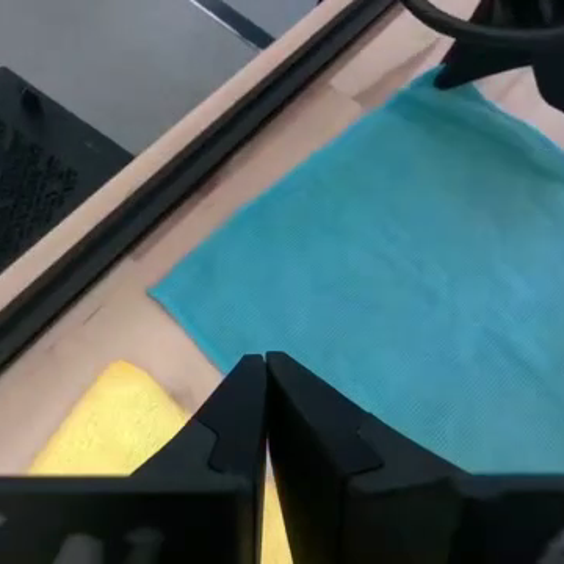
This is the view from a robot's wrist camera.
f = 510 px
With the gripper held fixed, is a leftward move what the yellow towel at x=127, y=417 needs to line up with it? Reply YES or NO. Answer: NO
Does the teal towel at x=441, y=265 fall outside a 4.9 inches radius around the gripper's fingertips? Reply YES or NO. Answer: YES
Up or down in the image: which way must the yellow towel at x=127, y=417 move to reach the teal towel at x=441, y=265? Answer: up
